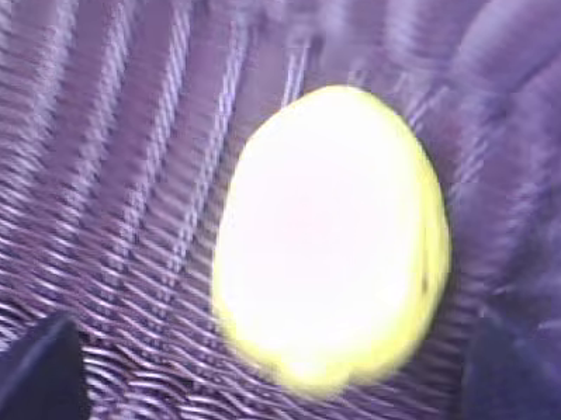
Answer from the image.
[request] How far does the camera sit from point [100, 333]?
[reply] The depth is 28 cm.
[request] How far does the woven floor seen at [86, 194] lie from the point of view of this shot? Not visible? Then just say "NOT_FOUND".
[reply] It's about 28 cm away.
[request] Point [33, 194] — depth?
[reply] Around 28 cm.
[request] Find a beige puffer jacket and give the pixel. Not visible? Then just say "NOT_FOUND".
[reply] NOT_FOUND
